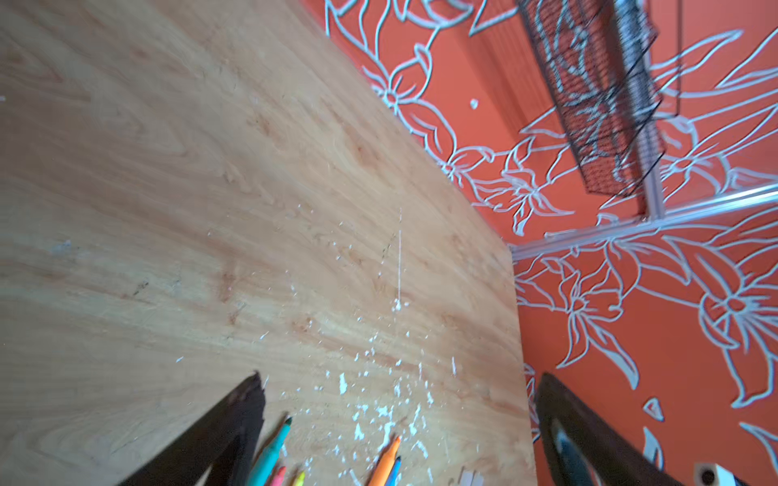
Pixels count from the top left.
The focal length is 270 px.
- the orange pen located at (385,464) left-right relation to gripper: Left
- Fingers up or down in cam image for the orange pen located at (385,464): Down
